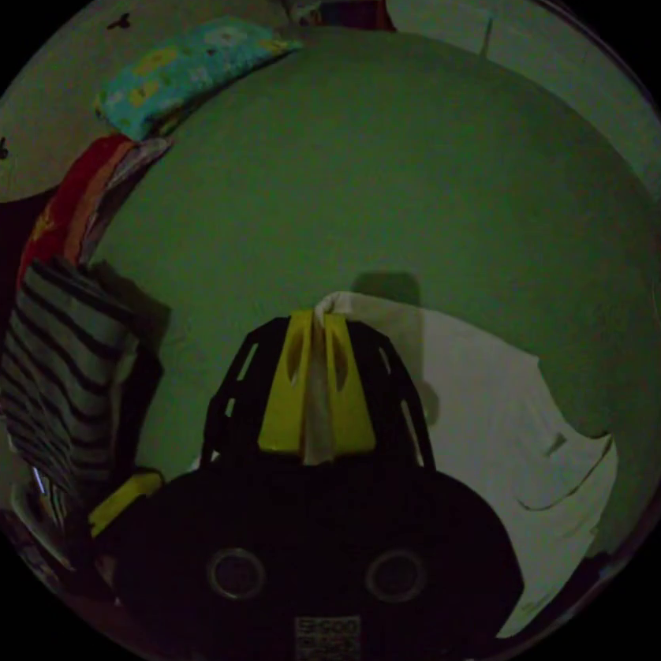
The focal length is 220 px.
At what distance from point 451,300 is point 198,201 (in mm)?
316

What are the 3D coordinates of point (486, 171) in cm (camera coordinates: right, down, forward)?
(18.3, -18.1, 17.8)

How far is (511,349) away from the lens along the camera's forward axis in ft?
0.48

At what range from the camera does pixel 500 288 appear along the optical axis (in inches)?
6.24

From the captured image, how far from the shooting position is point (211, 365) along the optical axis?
0.19 meters

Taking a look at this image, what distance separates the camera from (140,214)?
0.26 m

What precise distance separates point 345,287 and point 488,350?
0.13m

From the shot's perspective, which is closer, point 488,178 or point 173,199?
point 488,178

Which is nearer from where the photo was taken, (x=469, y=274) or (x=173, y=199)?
(x=469, y=274)

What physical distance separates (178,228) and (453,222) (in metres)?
0.32

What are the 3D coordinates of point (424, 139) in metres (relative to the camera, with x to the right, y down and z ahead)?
(0.119, -0.233, 0.197)

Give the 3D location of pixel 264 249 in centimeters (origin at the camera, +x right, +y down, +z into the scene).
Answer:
(-6.3, -7.7, 19.8)

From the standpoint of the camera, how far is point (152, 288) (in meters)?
0.22

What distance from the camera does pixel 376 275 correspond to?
0.580 ft

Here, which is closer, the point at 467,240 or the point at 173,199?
the point at 467,240

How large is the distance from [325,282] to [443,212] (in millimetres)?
133

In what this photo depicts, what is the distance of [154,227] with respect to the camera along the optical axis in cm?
24.0

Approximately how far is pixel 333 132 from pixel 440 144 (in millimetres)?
137

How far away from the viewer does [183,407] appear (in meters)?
0.18

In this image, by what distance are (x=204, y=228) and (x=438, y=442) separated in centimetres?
31.6

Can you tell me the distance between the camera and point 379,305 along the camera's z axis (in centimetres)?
16.8
